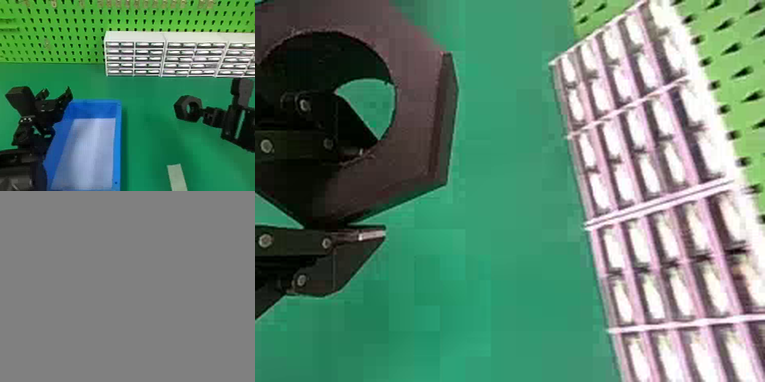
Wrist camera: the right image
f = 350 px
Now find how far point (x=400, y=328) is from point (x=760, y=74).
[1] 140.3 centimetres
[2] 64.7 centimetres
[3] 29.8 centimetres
2
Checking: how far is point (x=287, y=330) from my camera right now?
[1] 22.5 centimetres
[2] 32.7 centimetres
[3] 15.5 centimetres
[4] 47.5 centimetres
1
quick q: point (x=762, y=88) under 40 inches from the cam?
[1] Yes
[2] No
1
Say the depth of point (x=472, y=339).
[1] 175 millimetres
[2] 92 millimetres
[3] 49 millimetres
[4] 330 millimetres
4
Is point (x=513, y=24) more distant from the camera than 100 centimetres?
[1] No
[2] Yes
1
